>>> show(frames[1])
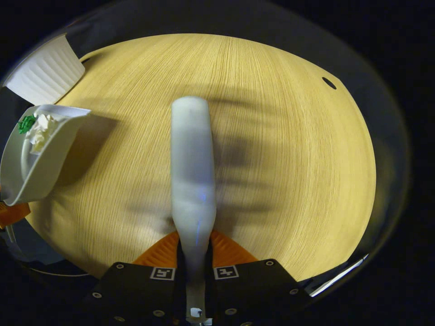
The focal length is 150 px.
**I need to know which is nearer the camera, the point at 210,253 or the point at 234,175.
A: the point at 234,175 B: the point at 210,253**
B

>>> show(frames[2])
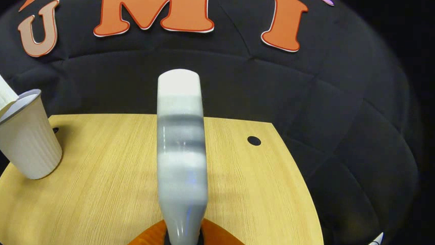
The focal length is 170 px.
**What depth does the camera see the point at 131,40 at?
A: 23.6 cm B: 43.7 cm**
B

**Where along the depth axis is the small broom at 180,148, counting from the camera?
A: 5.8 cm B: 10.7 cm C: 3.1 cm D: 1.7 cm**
B

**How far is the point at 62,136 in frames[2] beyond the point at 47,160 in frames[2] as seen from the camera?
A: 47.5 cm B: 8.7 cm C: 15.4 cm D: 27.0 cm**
C

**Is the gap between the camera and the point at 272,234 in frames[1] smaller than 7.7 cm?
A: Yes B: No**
B

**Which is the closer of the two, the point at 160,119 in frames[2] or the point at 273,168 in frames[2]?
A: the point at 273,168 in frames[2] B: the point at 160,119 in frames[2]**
B

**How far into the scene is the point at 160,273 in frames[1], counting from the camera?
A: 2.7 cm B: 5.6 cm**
B

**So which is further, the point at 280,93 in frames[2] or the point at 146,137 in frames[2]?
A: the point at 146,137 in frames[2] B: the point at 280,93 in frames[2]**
B

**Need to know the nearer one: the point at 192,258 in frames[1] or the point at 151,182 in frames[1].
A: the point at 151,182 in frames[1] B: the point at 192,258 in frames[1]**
B

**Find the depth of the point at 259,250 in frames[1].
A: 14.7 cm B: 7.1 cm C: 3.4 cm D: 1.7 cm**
A

